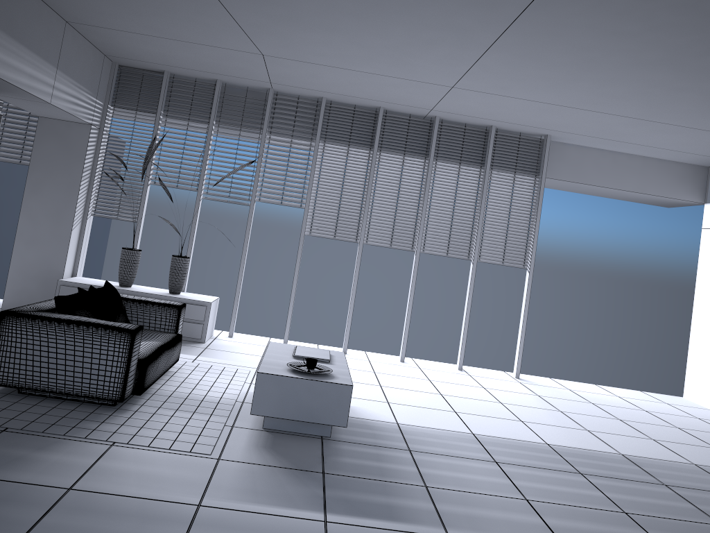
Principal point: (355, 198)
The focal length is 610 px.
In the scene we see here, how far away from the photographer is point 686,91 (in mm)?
5268

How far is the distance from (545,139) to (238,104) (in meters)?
3.94

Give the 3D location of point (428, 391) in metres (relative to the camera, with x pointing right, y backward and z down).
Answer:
(0.73, -6.06, 1.91)

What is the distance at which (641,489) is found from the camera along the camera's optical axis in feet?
13.4

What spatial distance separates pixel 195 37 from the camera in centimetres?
589

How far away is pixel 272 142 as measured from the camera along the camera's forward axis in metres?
7.61

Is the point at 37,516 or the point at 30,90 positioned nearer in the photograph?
the point at 37,516

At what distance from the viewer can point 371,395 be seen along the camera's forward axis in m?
5.51

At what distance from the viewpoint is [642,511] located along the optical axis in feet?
12.1

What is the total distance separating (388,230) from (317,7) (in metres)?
3.56

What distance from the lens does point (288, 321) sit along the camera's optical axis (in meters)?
7.35

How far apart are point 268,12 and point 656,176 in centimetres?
581

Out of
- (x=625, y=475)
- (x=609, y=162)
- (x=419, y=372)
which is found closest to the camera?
(x=625, y=475)

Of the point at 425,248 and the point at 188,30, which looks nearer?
the point at 188,30

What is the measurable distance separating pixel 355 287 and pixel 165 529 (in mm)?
4893

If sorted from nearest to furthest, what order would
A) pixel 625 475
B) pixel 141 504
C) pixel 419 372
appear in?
pixel 141 504
pixel 625 475
pixel 419 372

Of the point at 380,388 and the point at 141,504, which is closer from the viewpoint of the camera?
the point at 141,504

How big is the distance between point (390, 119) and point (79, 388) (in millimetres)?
4917

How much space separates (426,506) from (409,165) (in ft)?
16.1

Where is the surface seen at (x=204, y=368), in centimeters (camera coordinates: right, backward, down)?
(-137, -554, 154)

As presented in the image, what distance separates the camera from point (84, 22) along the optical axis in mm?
5976

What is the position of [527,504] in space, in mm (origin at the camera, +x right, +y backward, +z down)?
(998, -3526, 1762)

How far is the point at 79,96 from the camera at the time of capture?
6.62 metres
